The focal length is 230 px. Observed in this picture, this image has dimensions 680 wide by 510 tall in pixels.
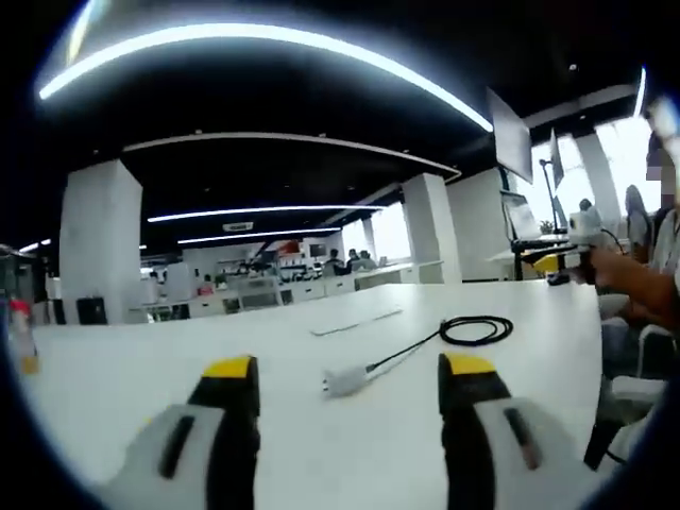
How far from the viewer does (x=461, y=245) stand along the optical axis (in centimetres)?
532.1

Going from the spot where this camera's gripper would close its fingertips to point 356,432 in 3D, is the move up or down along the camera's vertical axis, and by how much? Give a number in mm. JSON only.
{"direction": "down", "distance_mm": 133}

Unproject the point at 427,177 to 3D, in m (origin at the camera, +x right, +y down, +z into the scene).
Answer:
(1.840, -1.688, 4.529)

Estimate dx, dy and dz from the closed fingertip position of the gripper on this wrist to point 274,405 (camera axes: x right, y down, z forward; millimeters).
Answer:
(-91, 151, 115)

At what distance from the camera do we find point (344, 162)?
3.939 meters

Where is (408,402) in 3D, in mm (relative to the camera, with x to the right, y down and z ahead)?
(76, 176, 217)

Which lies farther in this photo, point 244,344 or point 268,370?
point 244,344

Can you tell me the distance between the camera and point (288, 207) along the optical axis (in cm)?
524.3

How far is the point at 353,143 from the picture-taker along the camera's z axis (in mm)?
3112

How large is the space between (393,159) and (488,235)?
287.8 cm

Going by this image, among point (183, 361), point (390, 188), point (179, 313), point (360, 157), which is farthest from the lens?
point (390, 188)

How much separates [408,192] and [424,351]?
5.122 metres

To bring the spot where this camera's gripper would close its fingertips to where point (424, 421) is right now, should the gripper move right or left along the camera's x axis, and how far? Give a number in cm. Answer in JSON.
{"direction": "right", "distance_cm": 8.5}

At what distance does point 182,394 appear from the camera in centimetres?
23.4

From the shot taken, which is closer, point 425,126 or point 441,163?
point 425,126

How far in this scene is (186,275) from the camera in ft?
6.535

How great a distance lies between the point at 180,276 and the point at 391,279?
2.886 m

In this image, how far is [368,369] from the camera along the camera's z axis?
0.294 meters

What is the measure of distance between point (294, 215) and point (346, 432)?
19.842 feet

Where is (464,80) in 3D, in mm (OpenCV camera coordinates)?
(1519, -2197, 1871)

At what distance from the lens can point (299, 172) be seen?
4.034 meters

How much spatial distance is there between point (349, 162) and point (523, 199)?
349.2 cm

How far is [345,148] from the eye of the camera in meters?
3.475

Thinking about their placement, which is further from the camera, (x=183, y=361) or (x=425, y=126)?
(x=425, y=126)

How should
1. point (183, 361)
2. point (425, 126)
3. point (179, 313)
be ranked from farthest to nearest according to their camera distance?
point (425, 126)
point (179, 313)
point (183, 361)

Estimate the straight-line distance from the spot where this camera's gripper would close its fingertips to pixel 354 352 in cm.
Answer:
32.1

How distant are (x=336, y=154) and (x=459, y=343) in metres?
3.830
